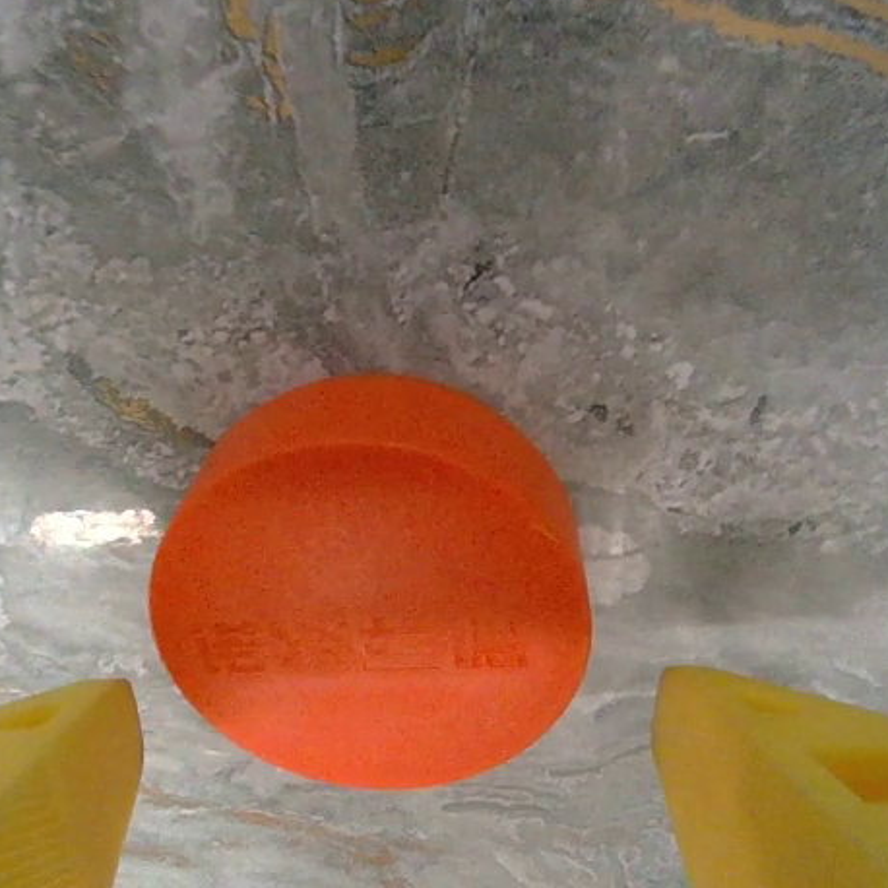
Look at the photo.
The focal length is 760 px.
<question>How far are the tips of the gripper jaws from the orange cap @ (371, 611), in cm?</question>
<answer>roughly 1.6 centimeters</answer>
